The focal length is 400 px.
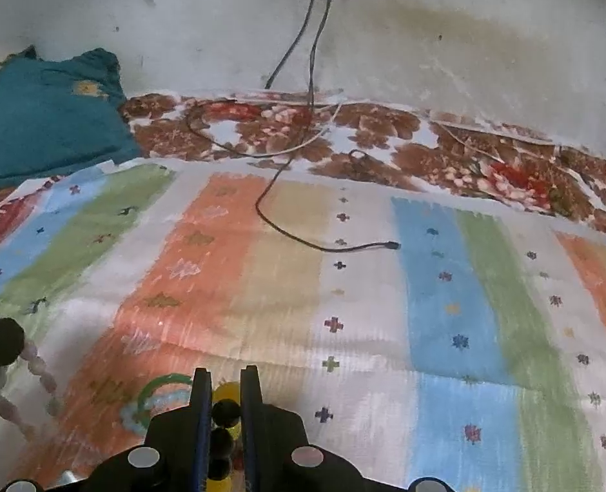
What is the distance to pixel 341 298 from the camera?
45.1 centimetres

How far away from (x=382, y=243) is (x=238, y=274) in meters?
0.209

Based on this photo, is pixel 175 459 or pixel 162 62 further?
pixel 162 62

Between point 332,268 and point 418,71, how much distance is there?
26.46 inches

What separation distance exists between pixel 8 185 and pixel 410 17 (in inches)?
38.62

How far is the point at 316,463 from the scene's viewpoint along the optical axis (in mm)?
74

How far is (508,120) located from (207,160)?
2.540ft

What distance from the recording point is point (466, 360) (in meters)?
0.380

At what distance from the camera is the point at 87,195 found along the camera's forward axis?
61.4 centimetres

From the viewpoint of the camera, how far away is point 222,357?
0.365 m

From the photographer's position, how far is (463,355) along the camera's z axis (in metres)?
0.385

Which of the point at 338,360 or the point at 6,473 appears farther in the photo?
the point at 338,360

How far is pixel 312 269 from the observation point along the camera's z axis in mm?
492

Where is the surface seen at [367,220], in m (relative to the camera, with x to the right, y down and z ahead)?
(0.099, -0.040, 0.604)

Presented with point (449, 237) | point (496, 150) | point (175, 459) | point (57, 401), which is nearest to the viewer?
point (175, 459)

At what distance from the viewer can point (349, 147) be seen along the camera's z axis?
82.8cm

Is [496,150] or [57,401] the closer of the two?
[57,401]

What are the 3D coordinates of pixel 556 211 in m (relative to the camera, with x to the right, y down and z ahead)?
(0.551, -0.087, 0.729)

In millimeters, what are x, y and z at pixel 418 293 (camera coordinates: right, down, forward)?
(143, 54, 470)

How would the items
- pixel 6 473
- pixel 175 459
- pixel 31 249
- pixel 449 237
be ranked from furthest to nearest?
pixel 449 237 > pixel 31 249 > pixel 6 473 > pixel 175 459

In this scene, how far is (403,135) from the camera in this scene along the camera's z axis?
2.855 feet

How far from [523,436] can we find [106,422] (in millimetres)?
384

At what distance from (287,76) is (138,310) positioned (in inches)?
30.58
